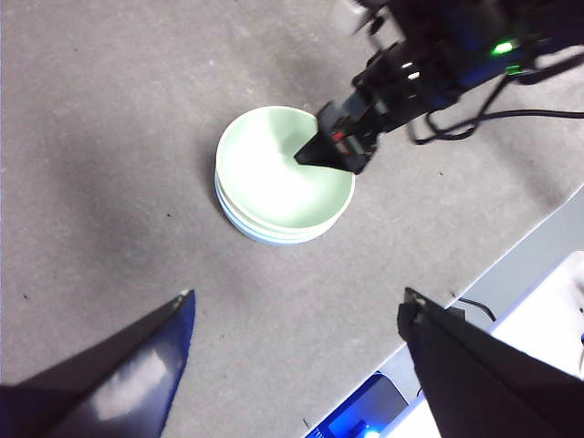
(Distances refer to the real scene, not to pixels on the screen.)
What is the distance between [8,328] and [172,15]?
425 mm

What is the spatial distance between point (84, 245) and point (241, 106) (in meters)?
0.247

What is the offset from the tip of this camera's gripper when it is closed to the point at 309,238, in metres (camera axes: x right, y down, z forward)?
(0.011, -0.008, 0.287)

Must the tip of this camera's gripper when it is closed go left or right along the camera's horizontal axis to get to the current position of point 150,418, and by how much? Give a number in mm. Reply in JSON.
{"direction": "left", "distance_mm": 35}

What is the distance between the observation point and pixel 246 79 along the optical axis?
1.789ft

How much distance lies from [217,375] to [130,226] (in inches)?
6.83

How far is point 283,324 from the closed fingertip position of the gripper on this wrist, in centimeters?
30.3

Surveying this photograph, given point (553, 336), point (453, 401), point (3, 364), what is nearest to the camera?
point (453, 401)

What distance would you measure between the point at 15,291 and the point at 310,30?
499 mm

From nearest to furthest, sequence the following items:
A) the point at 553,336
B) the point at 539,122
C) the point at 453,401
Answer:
the point at 453,401 < the point at 553,336 < the point at 539,122

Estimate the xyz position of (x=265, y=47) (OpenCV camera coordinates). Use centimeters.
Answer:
(-4.7, -23.8, 57.7)

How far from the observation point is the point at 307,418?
1.292 feet

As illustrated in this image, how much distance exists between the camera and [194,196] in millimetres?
457

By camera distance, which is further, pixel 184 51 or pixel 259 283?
pixel 184 51

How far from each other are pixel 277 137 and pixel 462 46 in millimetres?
225

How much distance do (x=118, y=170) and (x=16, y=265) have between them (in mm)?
132

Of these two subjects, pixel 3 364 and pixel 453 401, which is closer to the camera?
pixel 453 401

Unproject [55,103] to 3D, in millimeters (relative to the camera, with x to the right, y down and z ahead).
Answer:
(-271, -129, 464)

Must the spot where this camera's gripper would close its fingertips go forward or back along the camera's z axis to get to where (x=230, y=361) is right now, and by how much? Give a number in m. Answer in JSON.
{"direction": "forward", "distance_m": 0.265}

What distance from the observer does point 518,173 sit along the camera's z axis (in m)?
0.595

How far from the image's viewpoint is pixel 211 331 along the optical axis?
15.92 inches

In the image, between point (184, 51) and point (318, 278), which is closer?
point (318, 278)

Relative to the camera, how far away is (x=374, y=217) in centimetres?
50.5

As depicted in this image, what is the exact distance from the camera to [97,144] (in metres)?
0.456

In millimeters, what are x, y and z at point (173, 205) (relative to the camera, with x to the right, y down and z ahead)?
(-135, -15, 447)

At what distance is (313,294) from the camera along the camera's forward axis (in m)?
0.445

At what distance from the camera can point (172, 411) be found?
369mm
